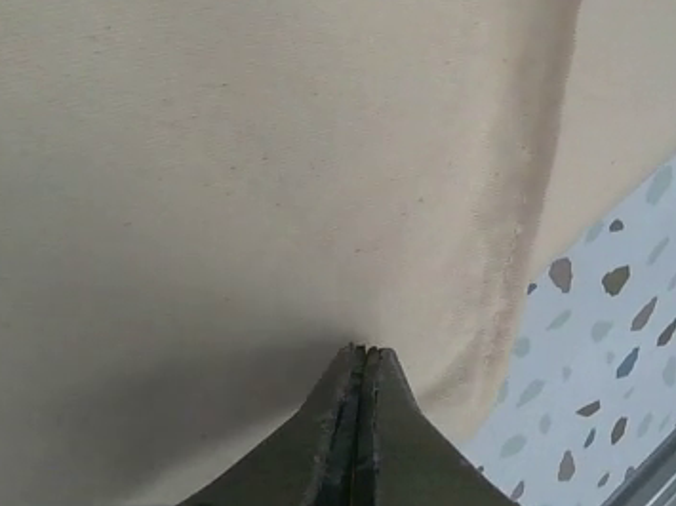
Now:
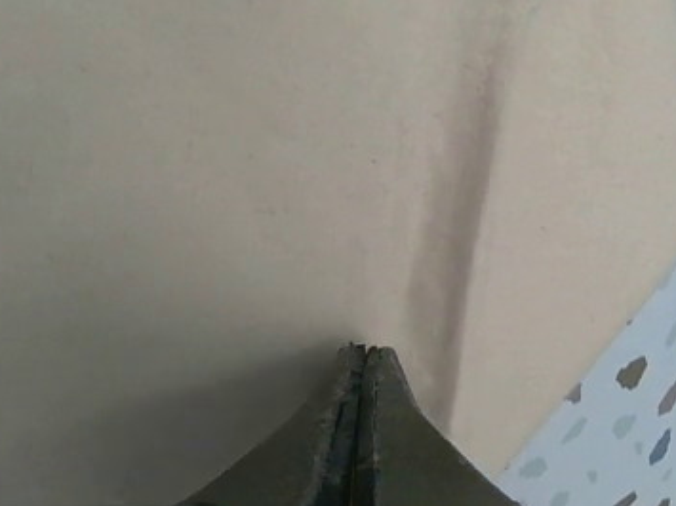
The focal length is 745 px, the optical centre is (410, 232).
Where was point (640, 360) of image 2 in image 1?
[625, 269]
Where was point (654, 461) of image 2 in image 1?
[620, 375]
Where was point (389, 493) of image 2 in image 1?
on the gripper
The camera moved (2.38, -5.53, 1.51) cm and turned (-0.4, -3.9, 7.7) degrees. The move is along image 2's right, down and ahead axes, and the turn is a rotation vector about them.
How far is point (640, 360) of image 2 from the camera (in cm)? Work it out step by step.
In image 1: (625, 269)
Lens distortion: small
Without the rotation = (625, 269) rotated by (0.4, 3.9, -7.7) degrees = (684, 231)
Disparity in y = 231 − 360 = -129 px
Pixels from centre = 231 − 232 = -1 px
Depth = (focal length × move down − pixels from centre × move ahead) / disparity = (745 × (-5.53) − (-1) × 1.51) / (-129) = (-4119.85 − (-1.51)) / (-129) = -4118.34 / (-129) = 31.9 cm
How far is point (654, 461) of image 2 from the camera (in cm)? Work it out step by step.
In image 1: (620, 375)
Lens distortion: small
Without the rotation = (620, 375) rotated by (0.4, 3.9, -7.7) degrees = (693, 339)
Disparity in y = 339 − 461 = -122 px
Pixels from centre = 339 − 232 = 107 px
Depth = (focal length × move down − pixels from centre × move ahead) / disparity = (745 × (-5.53) − 107 × 1.51) / (-122) = (-4119.85 − 161.57) / (-122) = -4281.42 / (-122) = 35.1 cm
